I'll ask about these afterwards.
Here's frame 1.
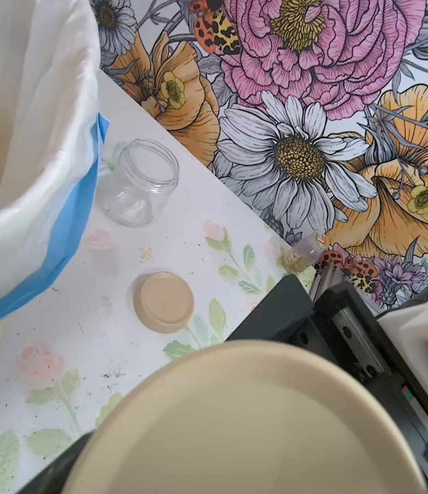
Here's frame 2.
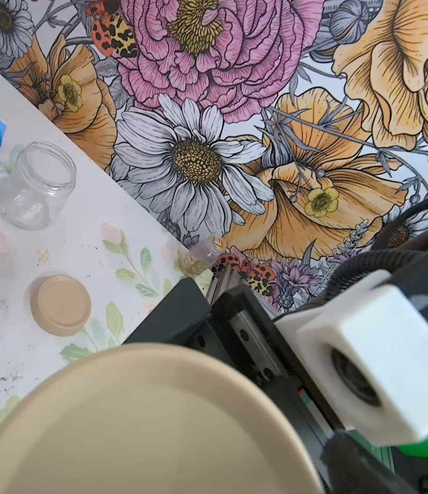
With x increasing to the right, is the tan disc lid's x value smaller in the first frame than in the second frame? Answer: no
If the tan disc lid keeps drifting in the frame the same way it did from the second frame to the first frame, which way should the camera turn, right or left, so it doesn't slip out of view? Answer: right
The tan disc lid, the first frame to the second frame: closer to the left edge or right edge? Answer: left edge
